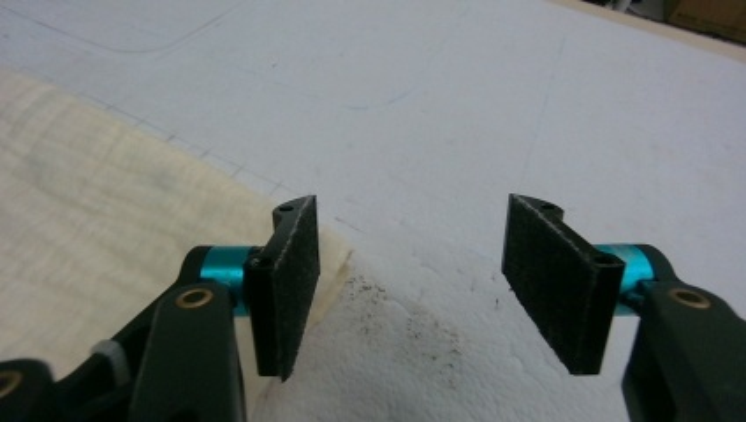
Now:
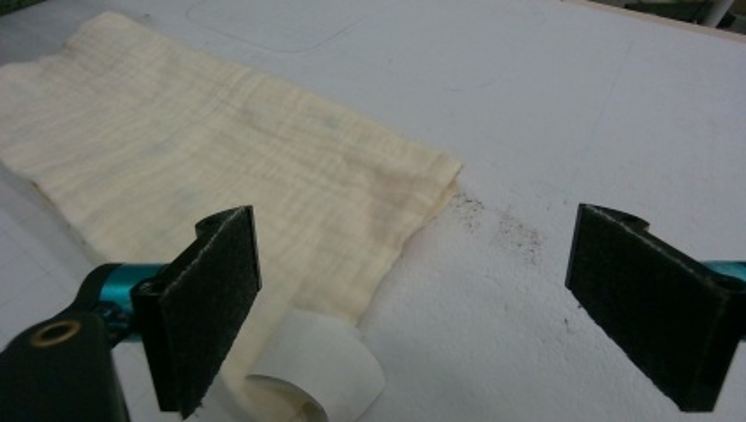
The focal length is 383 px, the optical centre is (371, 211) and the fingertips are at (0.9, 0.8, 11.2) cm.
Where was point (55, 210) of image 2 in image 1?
out of view
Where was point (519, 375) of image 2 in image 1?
out of view
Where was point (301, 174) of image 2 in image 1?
[111, 275]
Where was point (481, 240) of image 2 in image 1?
[382, 354]
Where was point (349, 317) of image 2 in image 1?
out of view
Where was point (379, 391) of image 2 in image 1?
out of view
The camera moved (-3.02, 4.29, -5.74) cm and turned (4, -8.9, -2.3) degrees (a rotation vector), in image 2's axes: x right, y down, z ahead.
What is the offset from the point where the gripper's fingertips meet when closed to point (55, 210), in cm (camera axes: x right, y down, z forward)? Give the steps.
Match in image 1: out of view, so can't triangulate
Depth by eye ≈ 18.9 cm
Right of the camera ≈ -15.8 cm
Down from the camera ≈ -0.1 cm
From the fingertips = (right, down, depth) - fingertips = (-15.8, -0.1, 18.9) - (0.9, 0.8, 11.2) = (-16.7, -0.9, 7.7) cm
Is that point where the fingertips would close? no
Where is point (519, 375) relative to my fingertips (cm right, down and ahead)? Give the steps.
Match in image 1: out of view, so can't triangulate
Depth by eye ≈ 14.0 cm
Right of the camera = (x - centre x) · depth / focal length = (519 - 371) · 14.0 / 383 = 5.4 cm
Down from the camera = (y - centre y) · depth / focal length = (375 - 211) · 14.0 / 383 = 6.0 cm
From the fingertips = (right, down, depth) - fingertips = (5.4, 6.0, 14.0) - (0.9, 0.8, 11.2) = (4.5, 5.2, 2.8) cm
Is that point where the fingertips would close? no
